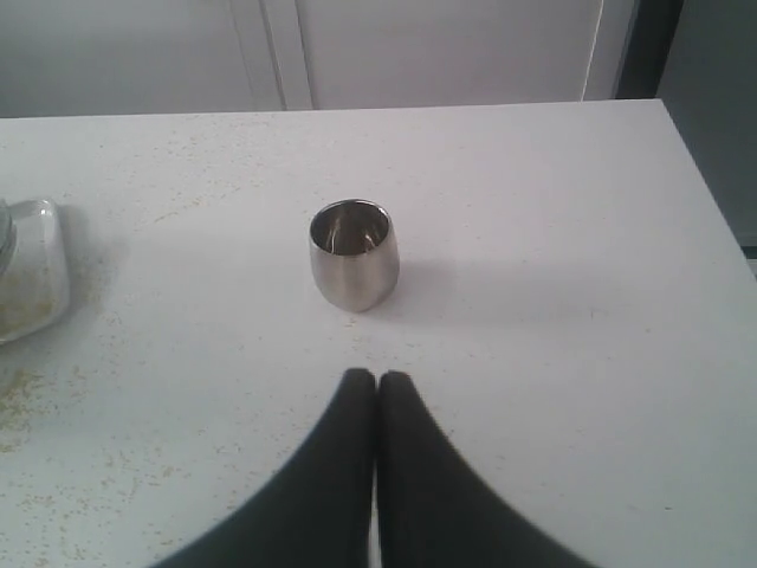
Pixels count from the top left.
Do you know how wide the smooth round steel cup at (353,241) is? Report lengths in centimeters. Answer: around 7.0 centimeters
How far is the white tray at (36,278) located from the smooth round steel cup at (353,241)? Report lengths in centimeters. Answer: around 31.0 centimeters
